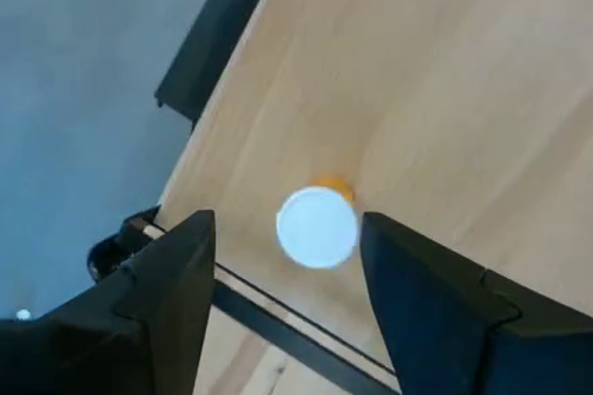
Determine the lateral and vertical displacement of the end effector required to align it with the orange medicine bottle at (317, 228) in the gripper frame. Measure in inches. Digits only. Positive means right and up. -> [0.5, -1.0]
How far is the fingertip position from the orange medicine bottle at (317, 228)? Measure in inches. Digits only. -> 2.3
